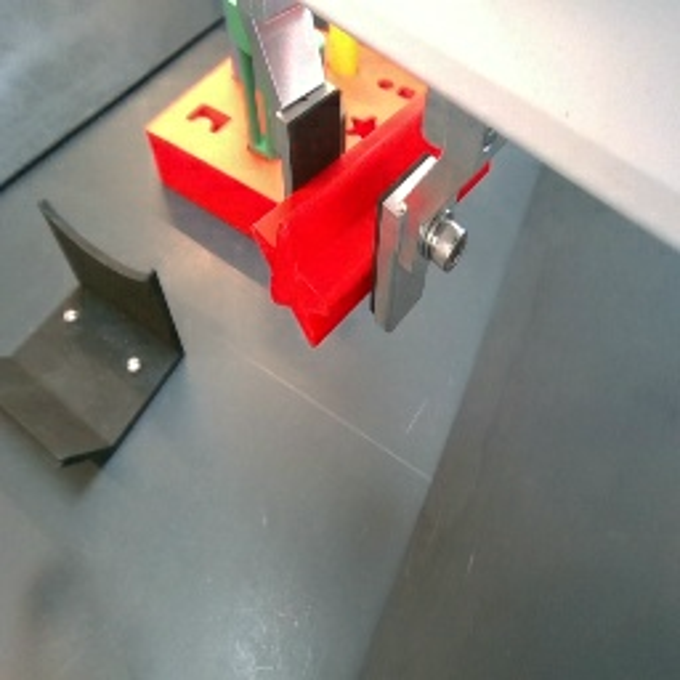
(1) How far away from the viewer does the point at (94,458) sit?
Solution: 30.0 cm or so.
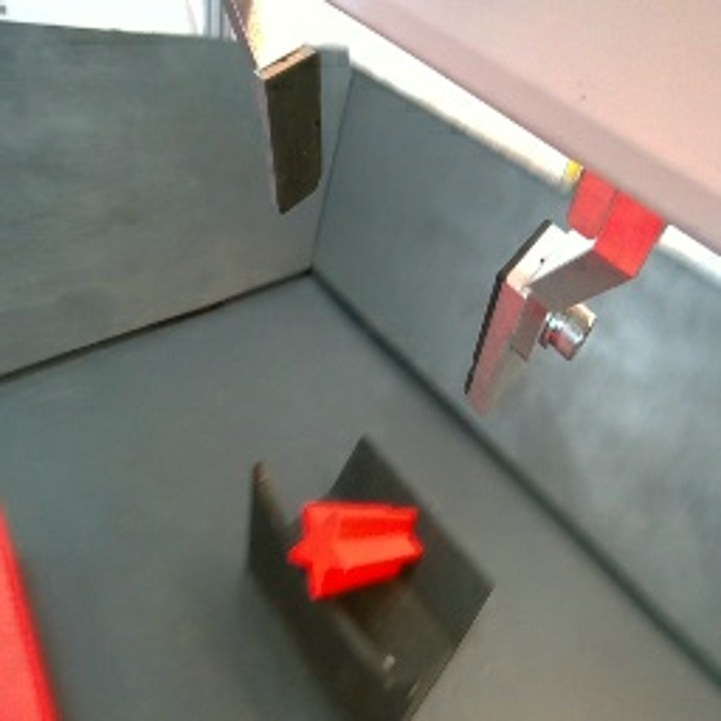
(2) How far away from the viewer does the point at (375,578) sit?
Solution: 25.3 cm or so.
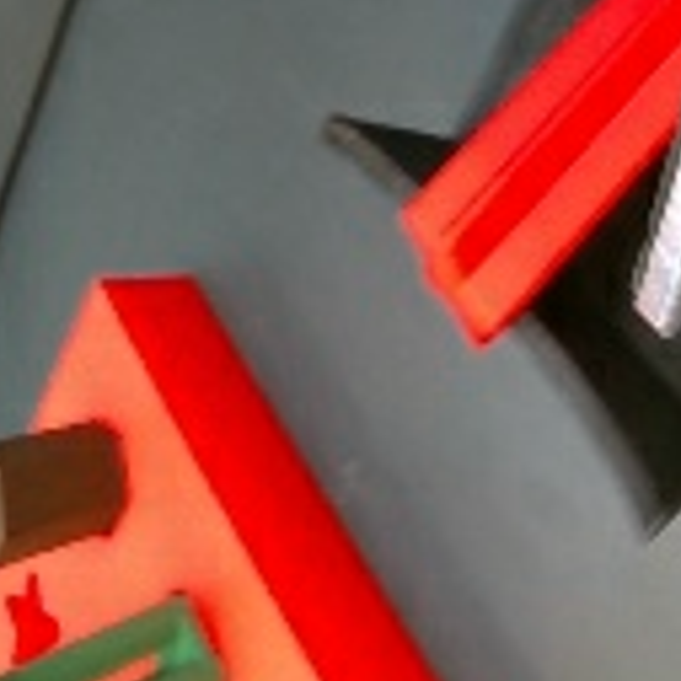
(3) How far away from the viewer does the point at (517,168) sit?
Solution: 19.9 cm or so.
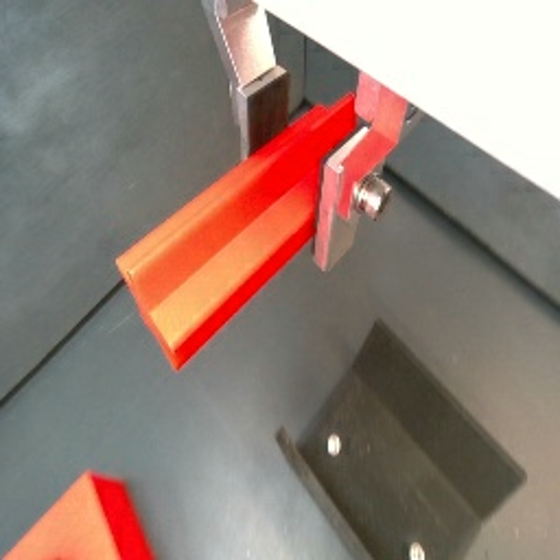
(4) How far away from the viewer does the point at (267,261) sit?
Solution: 11.6 cm or so.
